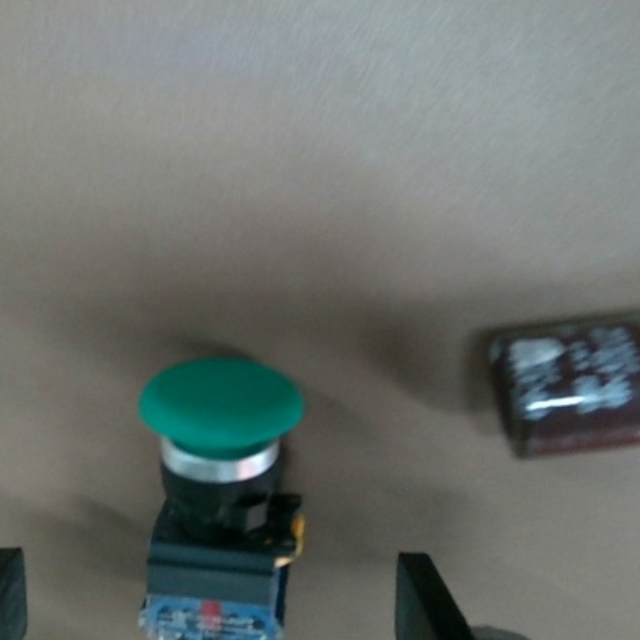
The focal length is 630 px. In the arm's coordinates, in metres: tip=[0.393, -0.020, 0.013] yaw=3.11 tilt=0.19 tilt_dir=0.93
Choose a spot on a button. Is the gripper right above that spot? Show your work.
Button: at (221, 508)
Spot straight below the gripper: (217, 568)
Gap right in the picture ≈ 0.003 m
Gap up in the picture ≈ 0.023 m
Picture right, in the arm's axes = (cos(yaw), sin(yaw)) = (cos(3.11), sin(3.11)) = (-1.000, 0.032)
Picture up, in the arm's axes = (-sin(yaw), cos(yaw)) = (-0.032, -1.000)
Move = gap right × picture right + gap up × picture up = 0.003 × (-1.000, 0.032) + 0.023 × (-0.032, -1.000) = (-0.004, -0.023) m
New position = tip + move = (0.393, -0.020) + (-0.004, -0.023) = (0.389, -0.043) m
Distance to move = √((-0.004)² + (-0.023)²) = 0.023 m
Lined up (within 0.02 m)? 0.023 ≥ 0.02, so no
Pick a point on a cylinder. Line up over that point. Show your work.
Cylinder: at (639, 379)
Spot straight below the gripper: (217, 568)
Gap right in the picture ≈ 0.090 m
Gap up in the picture ≈ 0.059 m
Picture right, in the arm's axes = (cos(yaw), sin(yaw)) = (cos(3.11), sin(3.11)) = (-1.000, 0.032)
Picture up, in the arm's axes = (-sin(yaw), cos(yaw)) = (-0.032, -1.000)
Move = gap right × picture right + gap up × picture up = 0.090 × (-1.000, 0.032) + 0.059 × (-0.032, -1.000) = (-0.092, -0.056) m
New position = tip + move = (0.393, -0.020) + (-0.092, -0.056) = (0.301, -0.076) m
Distance to move = √((-0.092)² + (-0.056)²) = 0.108 m
Lined up before the move (within 0.02 m)? 0.108 ≥ 0.02, so no
